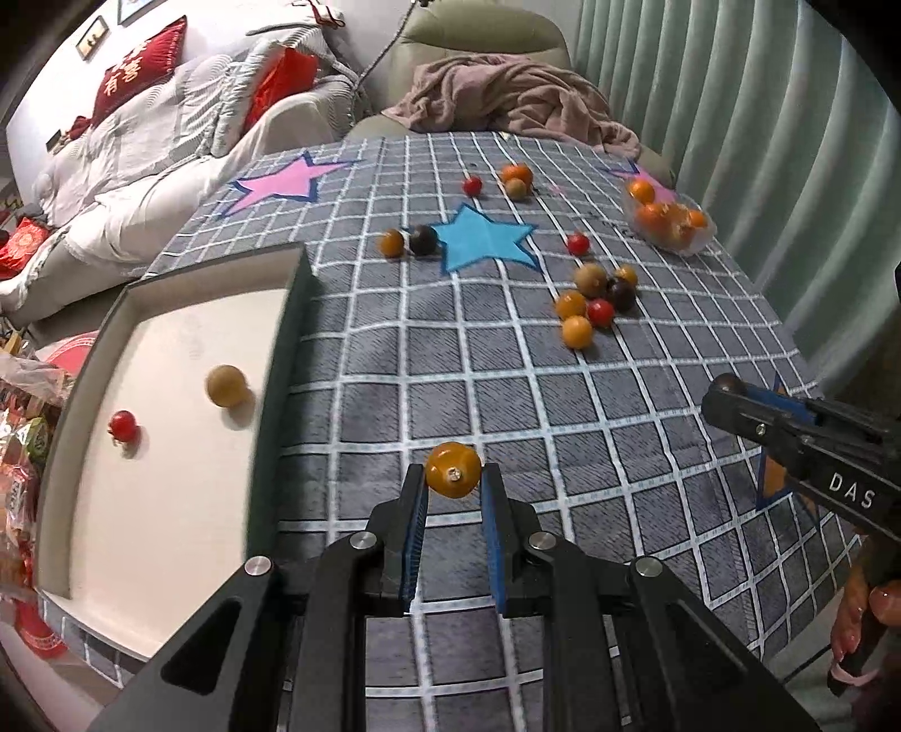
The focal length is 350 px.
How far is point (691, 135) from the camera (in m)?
0.629
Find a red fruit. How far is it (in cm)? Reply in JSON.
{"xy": [598, 311], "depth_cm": 23.6}
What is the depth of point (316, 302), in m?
0.246
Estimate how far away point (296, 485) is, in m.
0.166
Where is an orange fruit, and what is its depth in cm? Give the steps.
Pixel: (451, 466)
Opposite edges: (441, 494), (465, 445)
Apparent size = √((465 − 441)² + (494 − 445)²) = 55 px
Physical size ≈ 1.9 cm
Depth = focal length × physical size ÷ apparent size = 350 × 1.9 ÷ 55 = 12.1 cm
